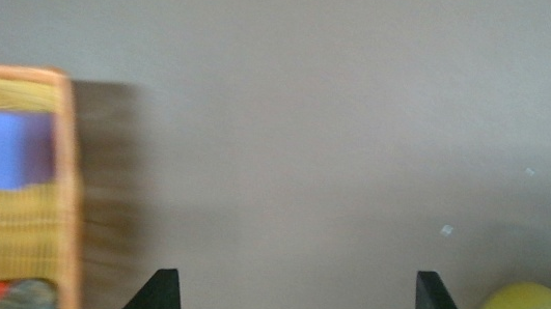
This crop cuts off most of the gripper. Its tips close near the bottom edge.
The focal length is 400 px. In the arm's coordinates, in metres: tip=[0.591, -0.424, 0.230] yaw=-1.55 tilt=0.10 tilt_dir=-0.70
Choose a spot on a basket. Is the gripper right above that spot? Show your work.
Basket: pixel (32, 220)
Where the gripper would land: (298, 202)
Error right in the image ≈ -0.248 m
Error up in the image ≈ -0.009 m
Image right, in the arm's axes = (cos(yaw), sin(yaw)) = (cos(-1.55), sin(-1.55)) = (0.021, -1.000)
Image up, in the arm's axes = (-sin(yaw), cos(yaw)) = (1.000, 0.021)
Move = error right × image right + error up × image up = -0.248 × (0.021, -1.000) + (-0.009) × (1.000, 0.021) = (-0.014, 0.248) m
Target = tip + move = (0.591, -0.424) + (-0.014, 0.248) = (0.577, -0.176) m
Distance to move = √((-0.014)² + 0.248²) = 0.248 m
Lined up (within 0.02 m)? 0.248 ≥ 0.02, so no
